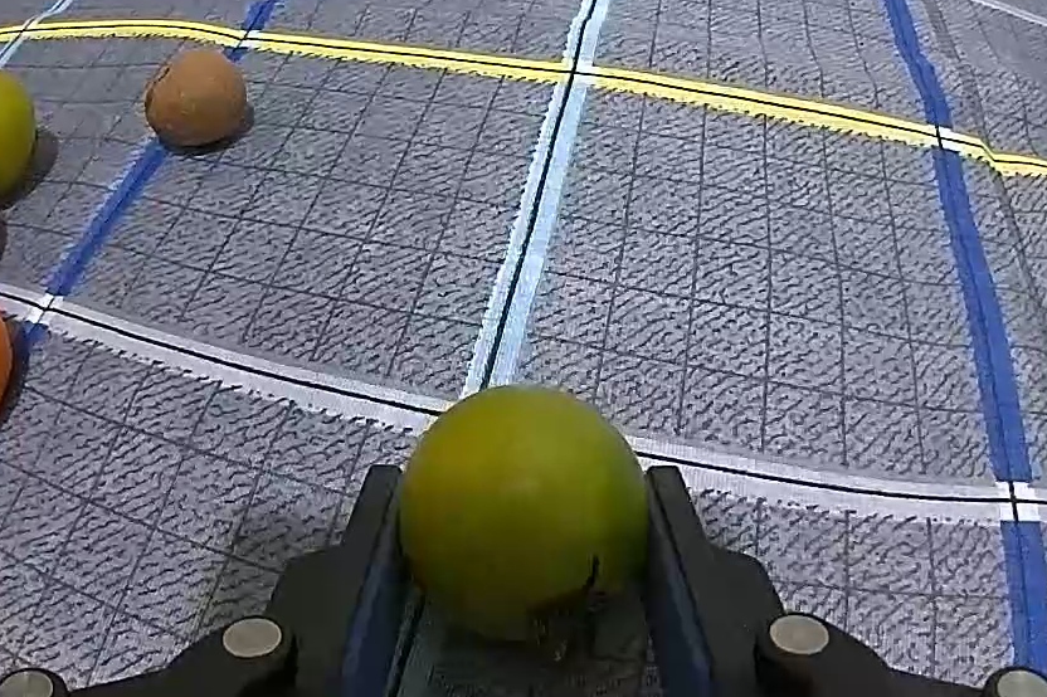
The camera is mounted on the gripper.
Prompt: If you extend the line from the small brown fruit seen at [194, 98] through the green fruit seen at [522, 491] beyond the green fruit seen at [522, 491], does it keep heading right or left horizontally?
Response: right

Prompt: If this photo is mirrored horizontally, which side of the small brown fruit seen at [194, 98] will the green fruit seen at [522, 491] be on, right or left?
Response: left

Prompt: Suppose the small brown fruit seen at [194, 98] and the green fruit seen at [522, 491] traded spots. Would the small brown fruit seen at [194, 98] then be nearer the camera than the green fruit seen at [522, 491]?
Response: yes

